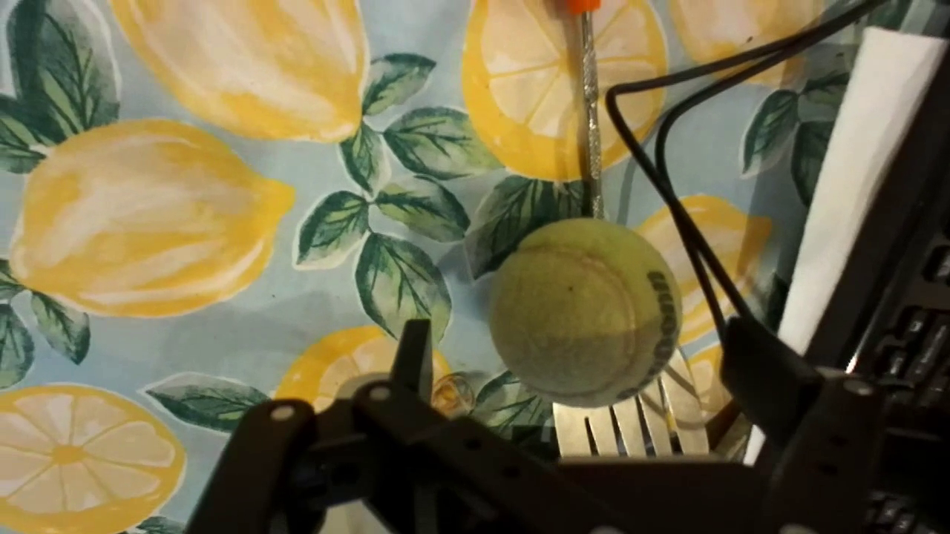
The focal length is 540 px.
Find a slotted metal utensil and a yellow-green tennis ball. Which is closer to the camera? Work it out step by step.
Slotted metal utensil: at (631, 423), depth ≈ 23.4 cm
Yellow-green tennis ball: at (586, 311), depth ≈ 16.2 cm
Compare the depths: 16.2 < 23.4
Answer: yellow-green tennis ball
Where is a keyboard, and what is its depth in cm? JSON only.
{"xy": [921, 357], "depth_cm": 23.6}
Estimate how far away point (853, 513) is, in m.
0.073
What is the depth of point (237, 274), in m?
0.197
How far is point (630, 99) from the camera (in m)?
0.203
